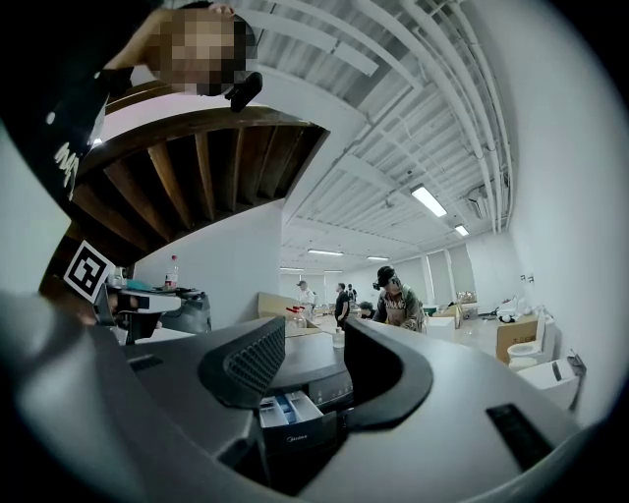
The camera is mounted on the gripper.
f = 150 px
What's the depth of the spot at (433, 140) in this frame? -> I'd estimate 1.23 m.
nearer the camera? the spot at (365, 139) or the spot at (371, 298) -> Pretty sure it's the spot at (365, 139).
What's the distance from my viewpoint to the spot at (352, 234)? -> Depth: 3.78 m.
